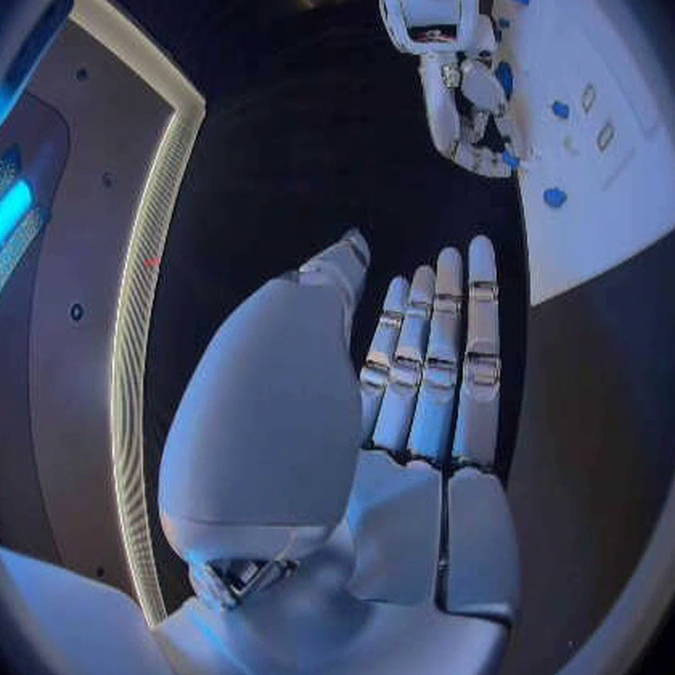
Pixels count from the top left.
Q1. Give me the range from the camera to the point at (201, 95).
A1. 116.5 centimeters

Q2. From the camera, how far is the point at (167, 182)?
A2. 107.1 centimeters

Q3. How far off is the point at (368, 166) from whoever took this picture?
A3. 74.3 centimeters

